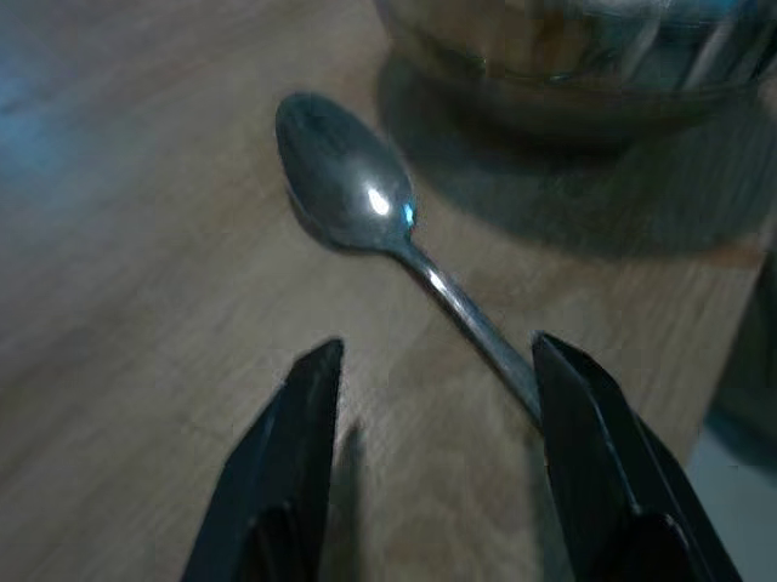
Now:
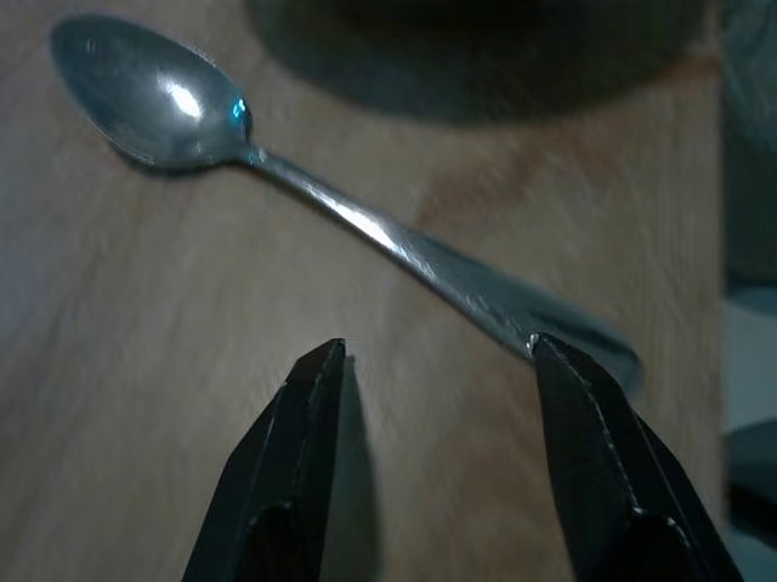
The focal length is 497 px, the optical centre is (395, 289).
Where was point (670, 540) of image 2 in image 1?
on the gripper
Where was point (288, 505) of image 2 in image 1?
on the gripper
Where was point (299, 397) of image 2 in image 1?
on the gripper
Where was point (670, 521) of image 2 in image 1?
on the gripper
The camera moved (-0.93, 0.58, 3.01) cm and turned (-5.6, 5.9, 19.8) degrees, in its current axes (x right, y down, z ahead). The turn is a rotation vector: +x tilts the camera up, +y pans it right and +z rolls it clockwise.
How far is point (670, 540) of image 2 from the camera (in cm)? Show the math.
Match in image 1: it moves with the camera, so can't triangulate
Depth: about 6.3 cm
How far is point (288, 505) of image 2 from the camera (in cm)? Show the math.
Match in image 1: it moves with the camera, so can't triangulate
Depth: about 6.4 cm
